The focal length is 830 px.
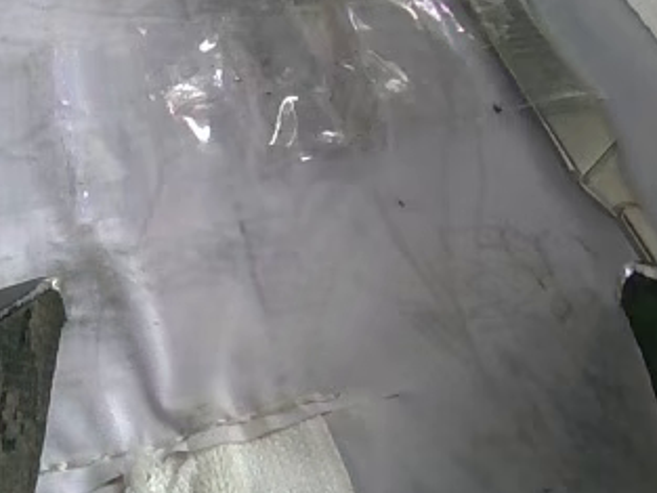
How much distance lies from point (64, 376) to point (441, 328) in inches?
1.76

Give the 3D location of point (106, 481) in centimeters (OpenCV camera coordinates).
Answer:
(-2.4, 2.5, 8.9)

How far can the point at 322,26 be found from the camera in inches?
5.19

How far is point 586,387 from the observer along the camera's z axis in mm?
96

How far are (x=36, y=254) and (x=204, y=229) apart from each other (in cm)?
2.2

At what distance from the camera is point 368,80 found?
12.4cm

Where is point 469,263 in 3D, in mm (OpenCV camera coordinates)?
(17, 2, 105)

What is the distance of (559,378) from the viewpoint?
0.315 feet

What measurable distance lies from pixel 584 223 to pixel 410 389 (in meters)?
0.033

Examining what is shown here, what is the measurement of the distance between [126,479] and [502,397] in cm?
4.2

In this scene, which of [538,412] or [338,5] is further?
[338,5]

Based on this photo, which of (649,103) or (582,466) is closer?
(582,466)

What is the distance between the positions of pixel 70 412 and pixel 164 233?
1.04 inches

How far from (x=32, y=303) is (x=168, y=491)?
0.026 meters

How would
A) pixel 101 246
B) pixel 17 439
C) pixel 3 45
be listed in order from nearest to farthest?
pixel 17 439, pixel 101 246, pixel 3 45

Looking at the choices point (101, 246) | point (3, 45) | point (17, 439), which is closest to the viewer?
point (17, 439)

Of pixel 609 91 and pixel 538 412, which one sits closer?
pixel 538 412

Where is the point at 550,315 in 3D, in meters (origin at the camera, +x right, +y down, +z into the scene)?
(0.026, 0.008, 0.100)

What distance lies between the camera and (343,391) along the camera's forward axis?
0.095m

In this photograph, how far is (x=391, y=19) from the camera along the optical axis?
132 millimetres

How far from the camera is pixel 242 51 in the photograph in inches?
5.04

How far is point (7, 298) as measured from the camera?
0.297 feet

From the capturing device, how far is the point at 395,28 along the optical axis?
131mm
